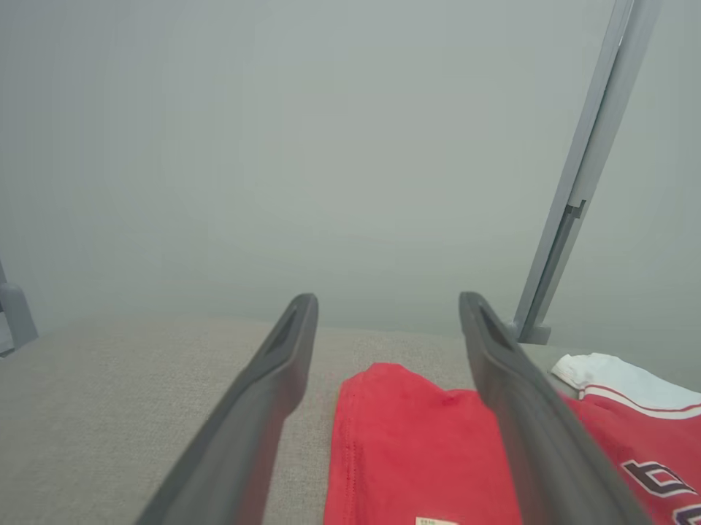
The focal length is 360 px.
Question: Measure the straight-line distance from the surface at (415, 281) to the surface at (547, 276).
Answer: approx. 273 millimetres

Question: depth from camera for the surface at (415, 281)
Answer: approx. 676 millimetres

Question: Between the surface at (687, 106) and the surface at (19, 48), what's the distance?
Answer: approx. 1063 millimetres

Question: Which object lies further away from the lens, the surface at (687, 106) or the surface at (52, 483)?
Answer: the surface at (687, 106)

